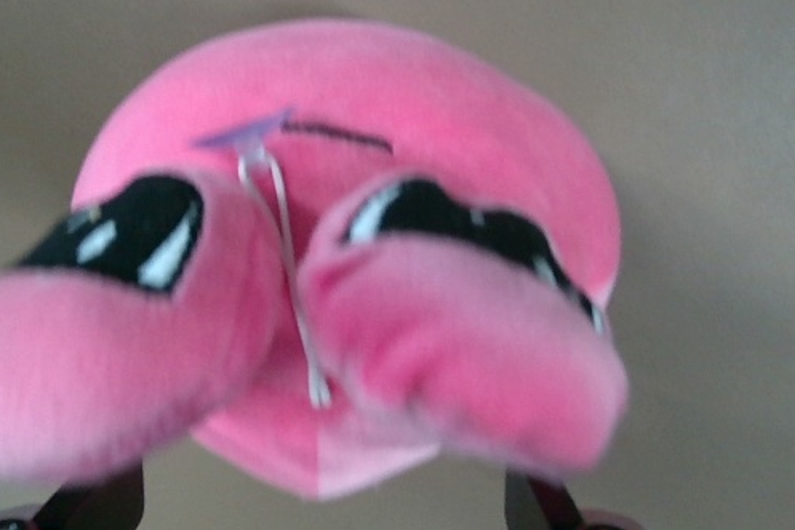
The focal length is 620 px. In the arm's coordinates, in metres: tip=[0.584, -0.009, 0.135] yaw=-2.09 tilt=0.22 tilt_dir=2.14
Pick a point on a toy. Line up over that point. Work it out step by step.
Toy: pixel (336, 96)
Spot straight below the gripper: (331, 452)
Offset right in the image ≈ 0.002 m
Offset up in the image ≈ 0.091 m
Image right, in the arm's axes = (cos(yaw), sin(yaw)) = (cos(-2.09), sin(-2.09)) = (-0.496, -0.868)
Image up, in the arm's axes = (-sin(yaw), cos(yaw)) = (0.868, -0.496)
Move = offset right × image right + offset up × image up = 0.002 × (-0.496, -0.868) + 0.091 × (0.868, -0.496) = (0.078, -0.047) m
Target = tip + move = (0.584, -0.009) + (0.078, -0.047) = (0.662, -0.056) m
Length of the move = √(0.078² + (-0.047)²) = 0.091 m
Already lined up (within 0.02 m)? 0.091 ≥ 0.02, so no
